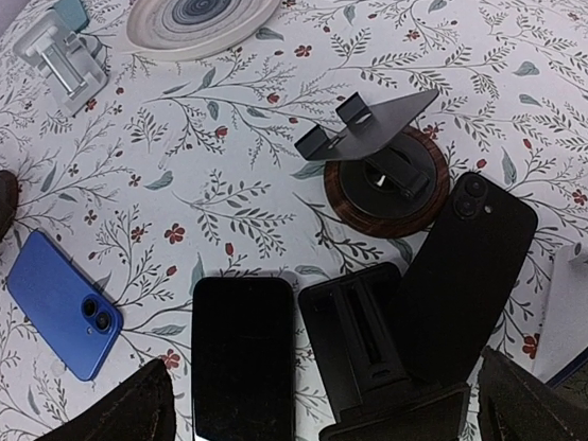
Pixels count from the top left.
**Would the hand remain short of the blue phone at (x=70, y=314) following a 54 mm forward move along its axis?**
yes

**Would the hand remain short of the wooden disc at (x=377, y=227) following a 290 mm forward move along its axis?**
no

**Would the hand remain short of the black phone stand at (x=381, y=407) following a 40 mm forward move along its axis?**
no

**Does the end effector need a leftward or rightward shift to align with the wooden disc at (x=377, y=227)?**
right

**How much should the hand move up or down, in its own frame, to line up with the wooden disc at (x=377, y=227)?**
down 36 mm

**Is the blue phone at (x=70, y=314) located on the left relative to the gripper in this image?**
yes

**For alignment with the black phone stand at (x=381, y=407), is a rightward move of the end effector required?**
yes

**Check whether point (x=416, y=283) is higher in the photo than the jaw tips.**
yes

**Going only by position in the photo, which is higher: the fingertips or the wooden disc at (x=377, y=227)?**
the wooden disc at (x=377, y=227)

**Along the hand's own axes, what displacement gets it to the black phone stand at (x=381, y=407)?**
right 25 mm, down 52 mm, forward 21 mm

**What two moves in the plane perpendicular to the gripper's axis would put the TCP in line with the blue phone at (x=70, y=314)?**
left 207 mm, down 102 mm

